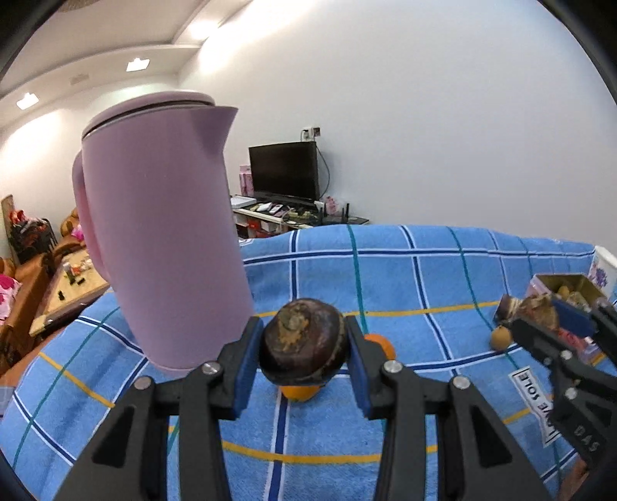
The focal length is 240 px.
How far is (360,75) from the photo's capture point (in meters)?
1.14

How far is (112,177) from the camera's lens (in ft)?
0.35

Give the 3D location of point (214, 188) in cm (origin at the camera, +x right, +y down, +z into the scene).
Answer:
(-6.4, -5.5, 15.8)

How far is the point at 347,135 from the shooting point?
4.661ft

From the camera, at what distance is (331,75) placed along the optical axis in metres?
1.27

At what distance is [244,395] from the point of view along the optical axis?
75mm

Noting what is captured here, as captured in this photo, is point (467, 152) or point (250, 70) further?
point (250, 70)

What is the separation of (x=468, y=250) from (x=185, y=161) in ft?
1.14

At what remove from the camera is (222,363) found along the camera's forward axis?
3.14 inches

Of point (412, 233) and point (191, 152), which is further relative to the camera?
point (412, 233)

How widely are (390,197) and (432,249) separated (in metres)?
1.25

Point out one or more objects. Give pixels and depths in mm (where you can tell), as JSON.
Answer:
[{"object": "blue checked cloth", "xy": [405, 278], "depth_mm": 269}, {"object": "dark brown round fruit", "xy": [305, 347], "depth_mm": 93}, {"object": "small tan fruit", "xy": [500, 338]}]

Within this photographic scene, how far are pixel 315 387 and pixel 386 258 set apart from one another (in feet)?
0.61

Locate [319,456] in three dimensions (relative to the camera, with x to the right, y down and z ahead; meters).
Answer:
(0.012, 0.130, 0.120)

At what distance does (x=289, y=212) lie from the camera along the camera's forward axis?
1.71 m

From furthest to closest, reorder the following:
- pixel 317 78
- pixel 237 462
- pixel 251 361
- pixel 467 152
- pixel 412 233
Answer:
pixel 317 78
pixel 467 152
pixel 412 233
pixel 237 462
pixel 251 361

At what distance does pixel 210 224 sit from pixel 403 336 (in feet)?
0.67

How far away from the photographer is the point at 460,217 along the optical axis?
1.11 meters
